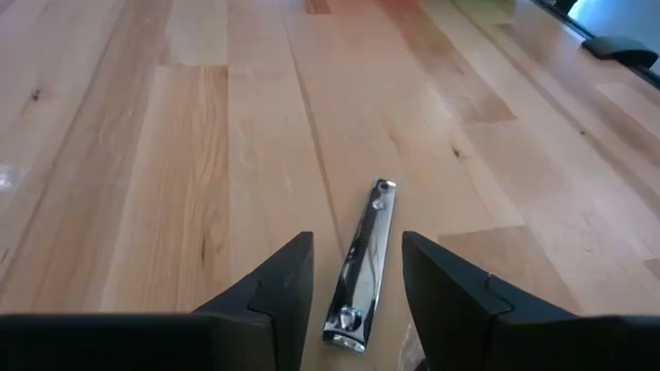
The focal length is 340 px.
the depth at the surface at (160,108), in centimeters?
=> 18.5
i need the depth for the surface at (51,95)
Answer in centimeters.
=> 18.3
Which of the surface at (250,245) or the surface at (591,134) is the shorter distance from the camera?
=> surface at (250,245)
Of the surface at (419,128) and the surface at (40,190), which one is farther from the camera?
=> surface at (419,128)
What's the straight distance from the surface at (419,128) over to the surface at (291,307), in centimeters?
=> 15.3
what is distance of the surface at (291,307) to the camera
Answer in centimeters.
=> 6.9
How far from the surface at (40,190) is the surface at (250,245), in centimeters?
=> 9.5
